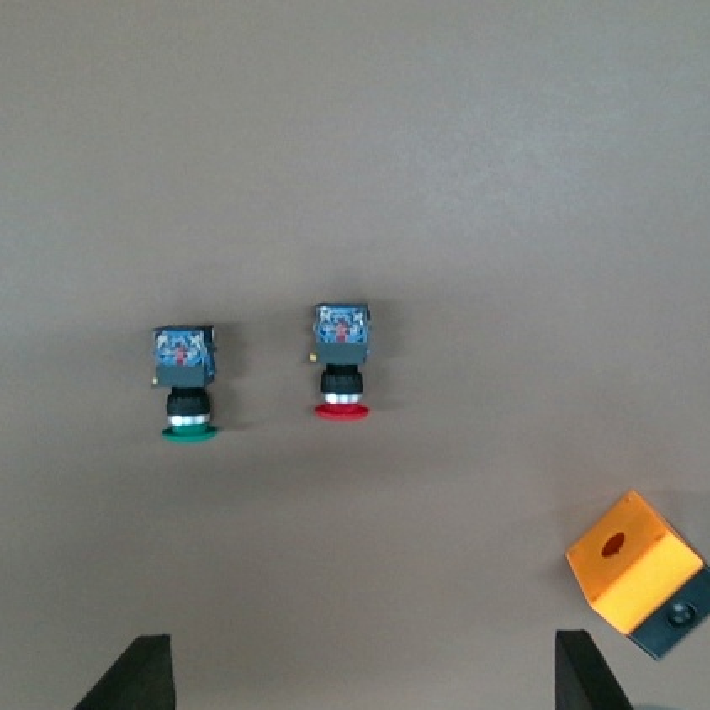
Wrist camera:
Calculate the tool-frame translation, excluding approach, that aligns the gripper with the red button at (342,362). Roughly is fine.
left: 1 inch, then up: 2 inches
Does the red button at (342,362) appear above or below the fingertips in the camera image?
above
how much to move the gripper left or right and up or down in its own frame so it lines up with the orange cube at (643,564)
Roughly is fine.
right: 6 inches, then down: 3 inches
